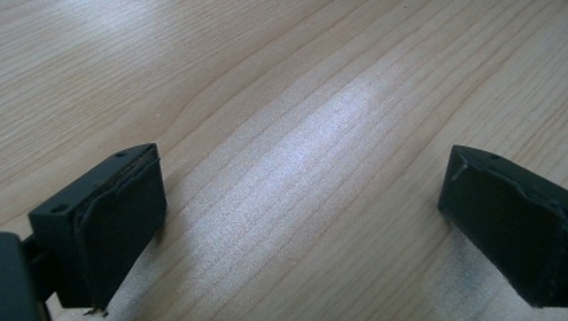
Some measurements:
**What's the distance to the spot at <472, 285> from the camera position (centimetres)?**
Roughly 9 cm from the viewpoint.

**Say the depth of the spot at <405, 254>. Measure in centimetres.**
Looks like 10 cm.

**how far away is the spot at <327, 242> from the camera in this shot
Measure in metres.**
Depth: 0.10 m.

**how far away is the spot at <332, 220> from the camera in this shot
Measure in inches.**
Roughly 4 in.

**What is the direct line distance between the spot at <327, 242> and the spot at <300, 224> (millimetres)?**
Just about 11 mm.

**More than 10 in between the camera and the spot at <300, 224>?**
No.

